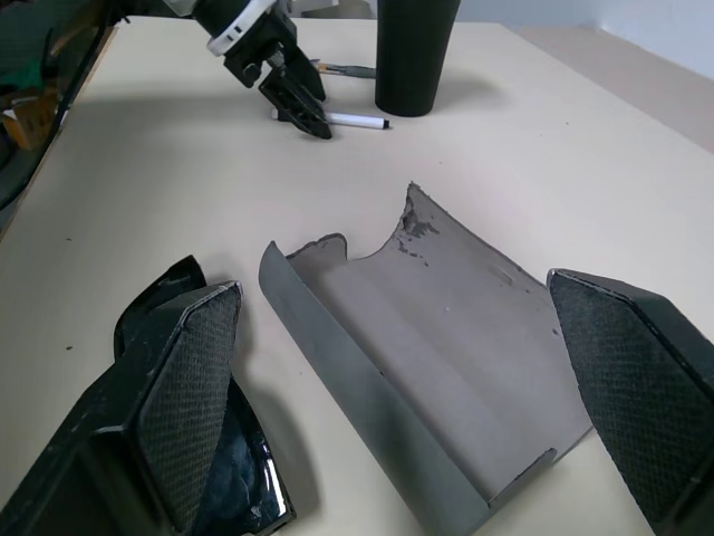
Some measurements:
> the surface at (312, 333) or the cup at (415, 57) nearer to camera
The surface at (312, 333) is nearer.
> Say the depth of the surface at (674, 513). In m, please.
0.063 m, roughly.
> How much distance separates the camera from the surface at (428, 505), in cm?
It's 16.2 cm away.
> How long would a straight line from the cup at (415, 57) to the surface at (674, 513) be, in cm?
It's about 40.5 cm.
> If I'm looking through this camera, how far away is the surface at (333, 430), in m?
Roughly 0.193 m.
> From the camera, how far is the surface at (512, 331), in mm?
It's 228 mm away.
